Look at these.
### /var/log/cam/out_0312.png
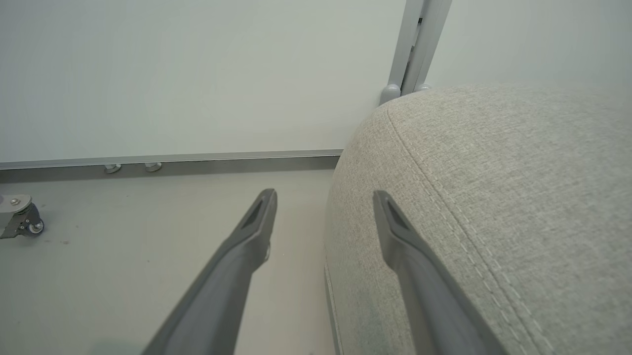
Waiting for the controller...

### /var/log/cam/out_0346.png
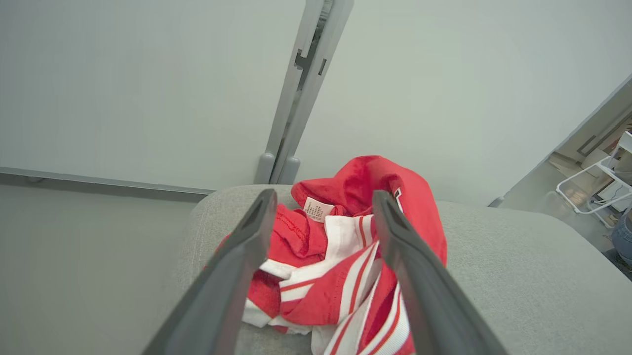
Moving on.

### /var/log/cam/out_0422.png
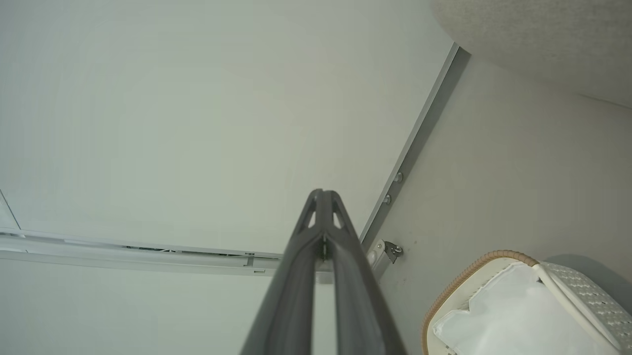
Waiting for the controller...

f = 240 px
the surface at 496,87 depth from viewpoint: 54.5 centimetres.
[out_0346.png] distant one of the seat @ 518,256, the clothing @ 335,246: The seat.
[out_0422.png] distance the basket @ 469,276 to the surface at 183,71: 72.4 centimetres.
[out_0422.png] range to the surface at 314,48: 56.8 centimetres.
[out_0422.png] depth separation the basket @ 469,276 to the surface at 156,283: 29.9 centimetres.
